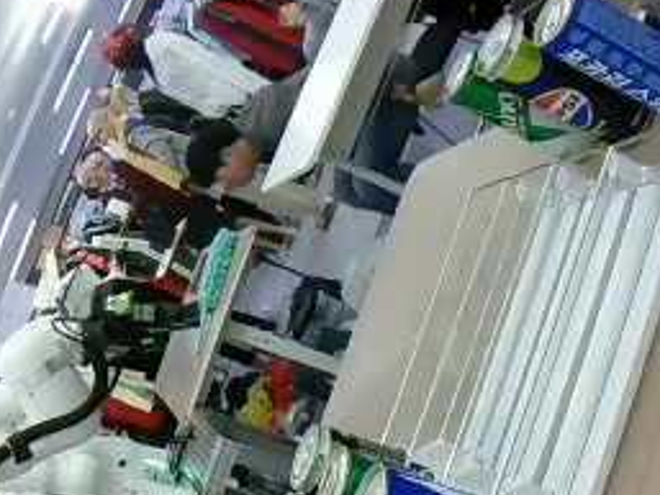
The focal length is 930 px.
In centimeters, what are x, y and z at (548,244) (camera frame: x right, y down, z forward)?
(18.8, -0.5, 79.0)

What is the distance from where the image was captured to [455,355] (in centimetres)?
89.5

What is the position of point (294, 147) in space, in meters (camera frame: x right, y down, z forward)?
(-0.097, -0.269, 2.481)

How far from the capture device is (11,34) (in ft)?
20.058

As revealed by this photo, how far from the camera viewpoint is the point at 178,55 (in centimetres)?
525.4

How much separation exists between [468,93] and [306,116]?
1.769 metres

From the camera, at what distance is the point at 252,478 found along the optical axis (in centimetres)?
306.2

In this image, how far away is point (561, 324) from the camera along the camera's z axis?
0.711 metres

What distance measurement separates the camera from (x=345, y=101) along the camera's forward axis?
2233 millimetres

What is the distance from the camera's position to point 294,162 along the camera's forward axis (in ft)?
7.744

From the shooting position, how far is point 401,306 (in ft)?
3.614

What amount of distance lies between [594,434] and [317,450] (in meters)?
0.214

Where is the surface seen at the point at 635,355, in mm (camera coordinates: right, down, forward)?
(203, 69, 591)

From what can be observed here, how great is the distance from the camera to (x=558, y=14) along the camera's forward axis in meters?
0.621

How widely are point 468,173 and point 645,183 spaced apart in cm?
41.4
